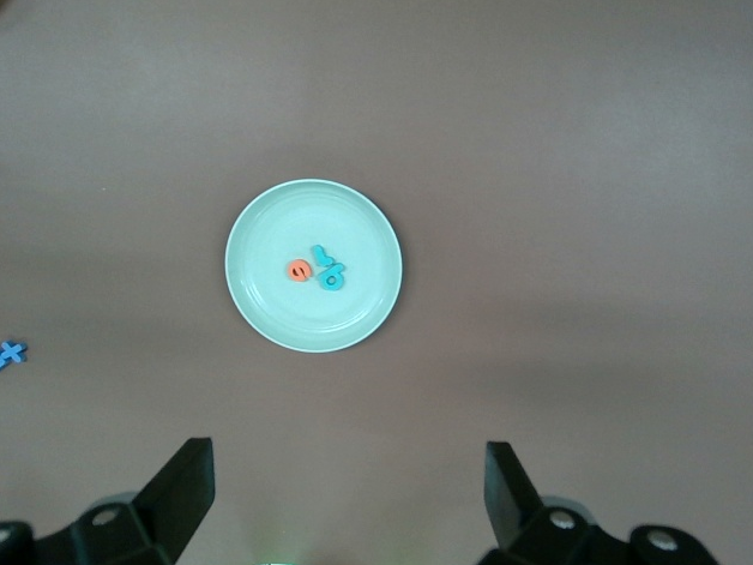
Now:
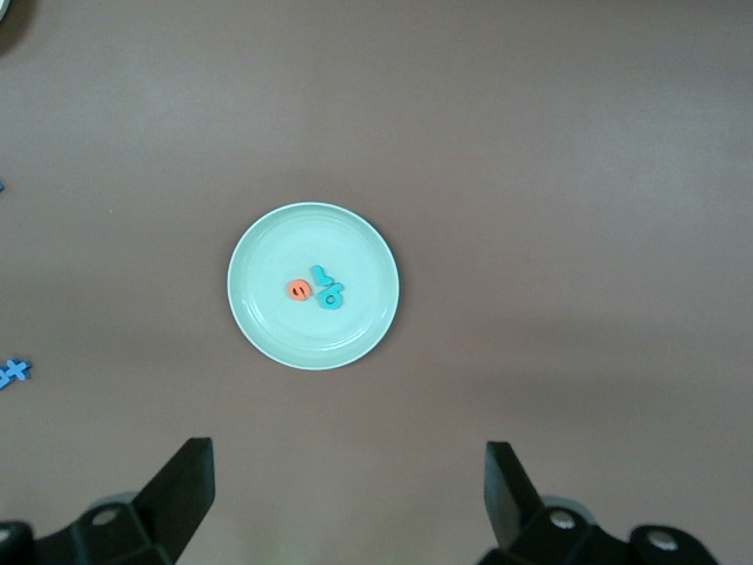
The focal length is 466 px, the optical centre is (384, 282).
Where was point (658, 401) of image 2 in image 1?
[668, 385]
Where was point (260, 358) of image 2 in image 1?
[260, 340]
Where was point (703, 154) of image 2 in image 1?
[721, 128]
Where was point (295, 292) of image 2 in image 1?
[295, 272]
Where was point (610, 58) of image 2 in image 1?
[626, 26]
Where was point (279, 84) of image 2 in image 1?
[278, 55]
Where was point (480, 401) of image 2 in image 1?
[484, 384]
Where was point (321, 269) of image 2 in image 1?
[322, 249]
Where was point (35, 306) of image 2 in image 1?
[29, 287]
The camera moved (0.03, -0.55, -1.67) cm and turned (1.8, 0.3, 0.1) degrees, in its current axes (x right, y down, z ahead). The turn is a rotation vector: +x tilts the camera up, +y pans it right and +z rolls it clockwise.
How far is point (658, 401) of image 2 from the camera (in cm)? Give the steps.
In image 1: (668, 385)
Lens distortion: small
With the camera's turn undone = (668, 385) rotated by (-1.8, -0.3, -0.1) degrees = (667, 400)
Shift in x = 667 - 658 = 9 px, too small to triangulate
Depth: about 58.2 cm
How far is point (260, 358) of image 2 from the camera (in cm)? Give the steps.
In image 1: (260, 340)
Lens distortion: small
With the camera's turn undone = (260, 340) rotated by (-1.8, -0.3, -0.1) degrees = (257, 355)
Shift in x = 257 - 260 = -3 px, too small to triangulate
Depth: about 58.0 cm
